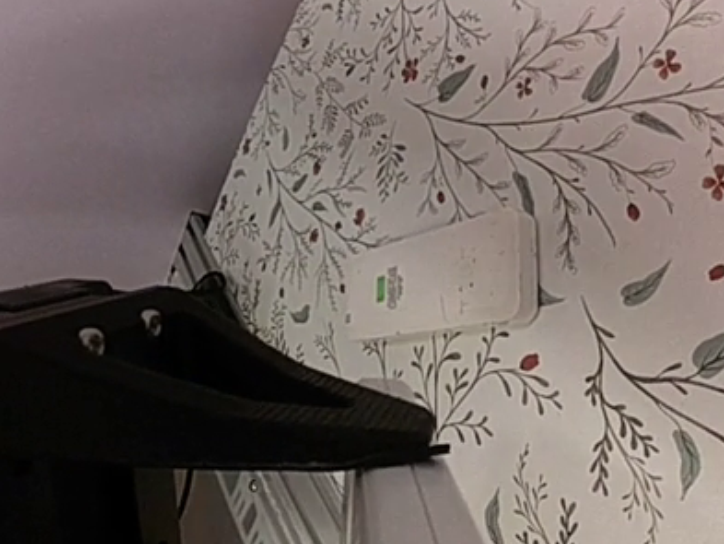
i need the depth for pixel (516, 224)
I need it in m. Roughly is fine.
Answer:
0.29 m
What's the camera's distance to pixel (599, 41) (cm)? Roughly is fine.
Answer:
28 cm
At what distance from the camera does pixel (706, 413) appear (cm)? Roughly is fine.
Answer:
21 cm
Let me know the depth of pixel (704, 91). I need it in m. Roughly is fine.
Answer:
0.23 m
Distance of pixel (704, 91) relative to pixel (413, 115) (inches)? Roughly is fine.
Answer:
8 in
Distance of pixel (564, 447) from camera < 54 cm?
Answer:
yes
